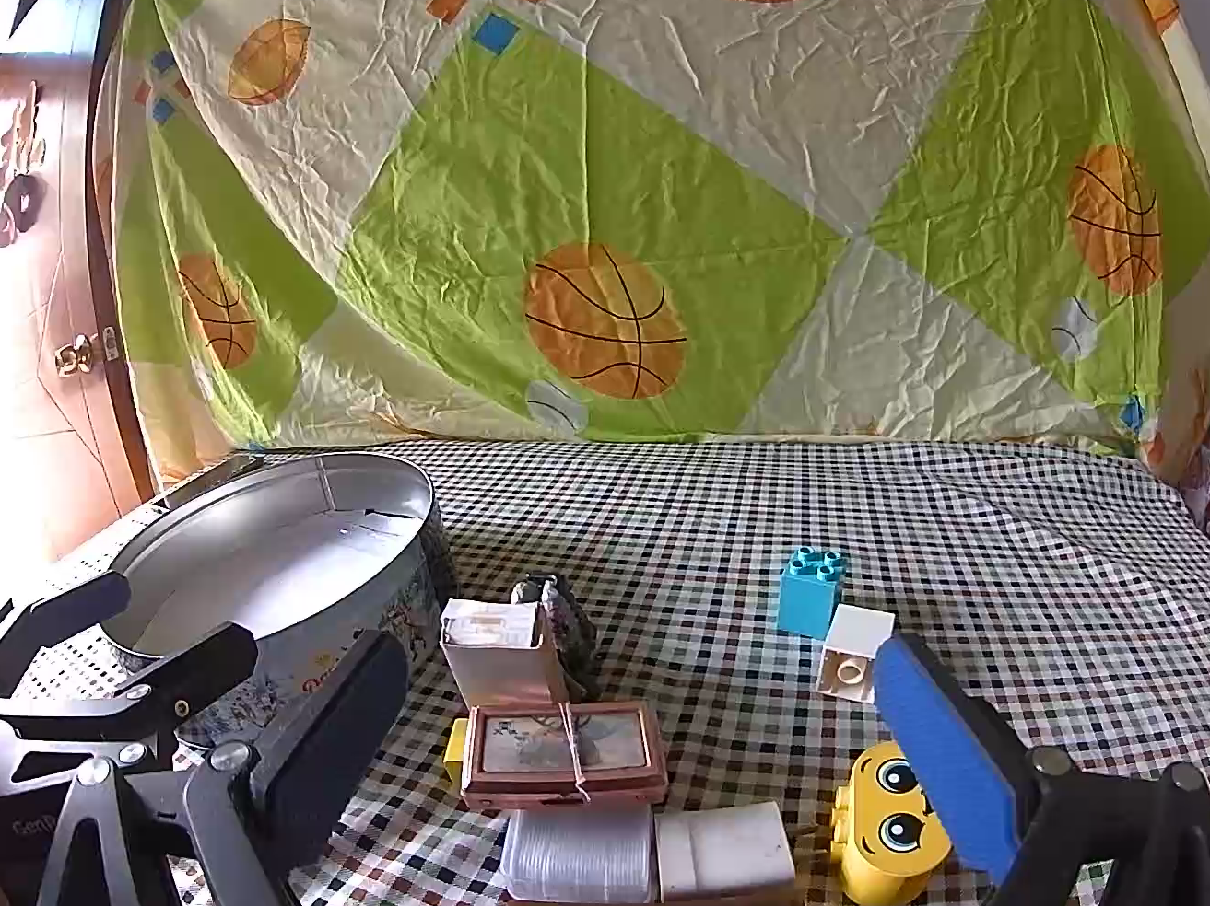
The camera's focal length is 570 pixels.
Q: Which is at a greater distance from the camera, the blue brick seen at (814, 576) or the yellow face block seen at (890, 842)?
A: blue brick
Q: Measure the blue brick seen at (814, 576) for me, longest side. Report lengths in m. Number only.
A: 0.05
